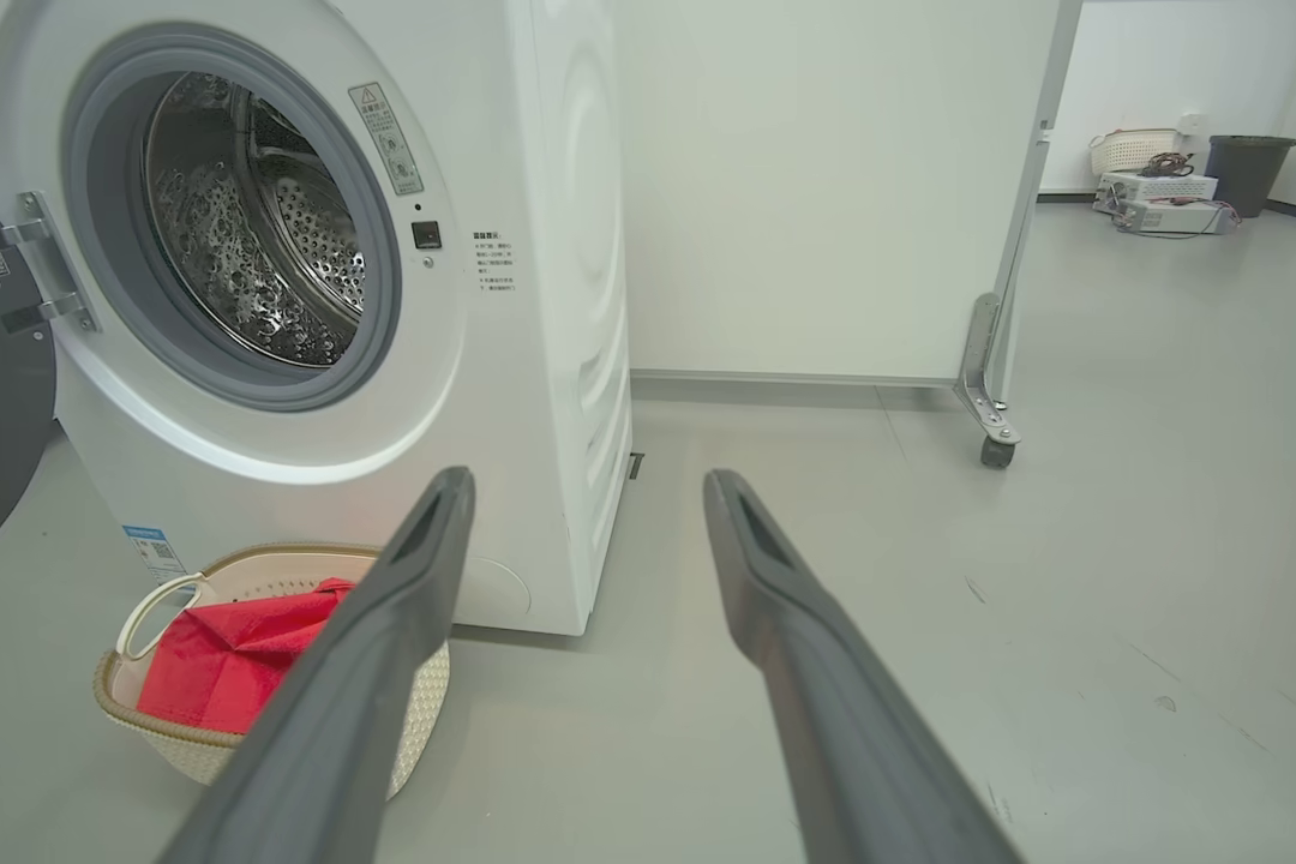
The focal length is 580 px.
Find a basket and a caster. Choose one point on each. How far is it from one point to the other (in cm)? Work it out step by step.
Basket: pixel (1123, 148), depth ~ 252.5 cm
Caster: pixel (995, 451), depth ~ 95.2 cm
Gap in the image plane ~ 235.1 cm
Depth gap = 252.5 - 95.2 = 157.3 cm
Total distance = sqrt(gap in the image plane**2 + depth gap**2) = sqrt(235.1**2 + 157.3**2) = 282.9 cm
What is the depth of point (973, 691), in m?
0.623
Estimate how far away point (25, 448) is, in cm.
57.8
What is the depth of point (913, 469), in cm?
98.5
